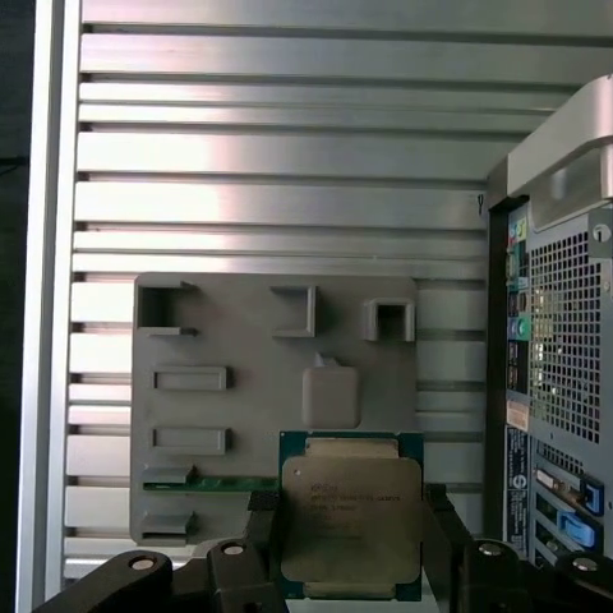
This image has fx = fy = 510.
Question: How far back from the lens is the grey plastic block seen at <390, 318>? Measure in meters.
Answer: 0.382 m

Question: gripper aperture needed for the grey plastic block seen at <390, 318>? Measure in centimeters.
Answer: 3.5 cm

